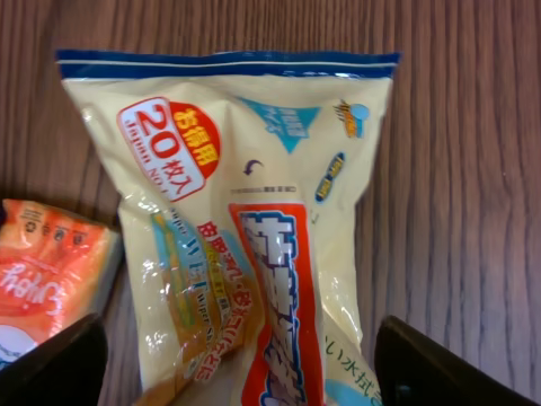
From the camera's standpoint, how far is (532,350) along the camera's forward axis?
17.6 centimetres

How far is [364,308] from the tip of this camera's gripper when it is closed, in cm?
9.7

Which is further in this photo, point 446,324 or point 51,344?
point 446,324

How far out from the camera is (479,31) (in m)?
0.188

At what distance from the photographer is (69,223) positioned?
0.151m

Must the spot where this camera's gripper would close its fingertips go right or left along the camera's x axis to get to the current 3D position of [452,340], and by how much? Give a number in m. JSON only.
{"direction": "right", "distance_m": 0.092}

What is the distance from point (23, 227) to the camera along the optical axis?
148 mm

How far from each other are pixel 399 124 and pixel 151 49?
0.129 m

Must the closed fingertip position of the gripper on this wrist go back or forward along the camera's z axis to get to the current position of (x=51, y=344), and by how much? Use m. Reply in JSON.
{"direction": "back", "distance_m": 0.024}

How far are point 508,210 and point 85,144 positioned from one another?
207 millimetres

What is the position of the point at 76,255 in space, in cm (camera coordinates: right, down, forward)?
(-8.3, 2.2, 14.9)

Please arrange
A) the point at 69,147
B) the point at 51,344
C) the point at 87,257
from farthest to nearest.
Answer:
the point at 69,147
the point at 87,257
the point at 51,344

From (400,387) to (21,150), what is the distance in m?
0.191

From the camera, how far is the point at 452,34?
0.616 ft

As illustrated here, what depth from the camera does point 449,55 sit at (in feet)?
0.612

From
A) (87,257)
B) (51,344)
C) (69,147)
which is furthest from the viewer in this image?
(69,147)

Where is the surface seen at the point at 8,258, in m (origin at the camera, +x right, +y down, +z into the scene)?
(-0.112, 0.024, 0.146)

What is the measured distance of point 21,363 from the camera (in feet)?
0.207

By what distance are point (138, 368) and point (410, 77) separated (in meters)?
0.193

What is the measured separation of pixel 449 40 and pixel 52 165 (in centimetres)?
20.7

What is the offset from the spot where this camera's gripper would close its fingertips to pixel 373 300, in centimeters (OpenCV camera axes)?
(5.6, 1.1, 8.1)

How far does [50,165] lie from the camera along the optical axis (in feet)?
0.571

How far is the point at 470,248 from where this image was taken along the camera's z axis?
179mm

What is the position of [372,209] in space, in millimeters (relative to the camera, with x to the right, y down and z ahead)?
(48, 3, 179)

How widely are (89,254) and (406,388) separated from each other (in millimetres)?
128

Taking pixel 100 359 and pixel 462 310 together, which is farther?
pixel 462 310

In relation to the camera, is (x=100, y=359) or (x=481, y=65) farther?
(x=481, y=65)
